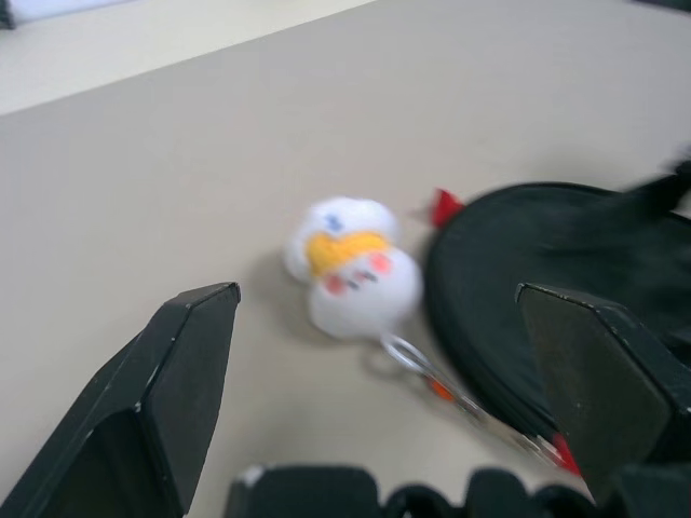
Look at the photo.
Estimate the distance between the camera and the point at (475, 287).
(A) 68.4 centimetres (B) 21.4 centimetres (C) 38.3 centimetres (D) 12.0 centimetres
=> (B)
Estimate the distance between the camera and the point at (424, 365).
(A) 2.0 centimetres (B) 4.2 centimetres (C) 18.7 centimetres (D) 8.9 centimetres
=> (C)
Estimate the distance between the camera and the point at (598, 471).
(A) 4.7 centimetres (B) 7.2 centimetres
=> (B)
